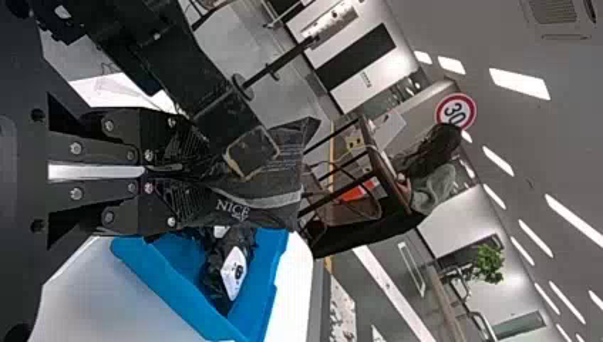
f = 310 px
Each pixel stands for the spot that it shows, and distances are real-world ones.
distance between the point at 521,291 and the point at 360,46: 6.5m
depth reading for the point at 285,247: 0.6m
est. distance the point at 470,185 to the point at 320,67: 4.4m
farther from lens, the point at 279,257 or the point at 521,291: the point at 521,291
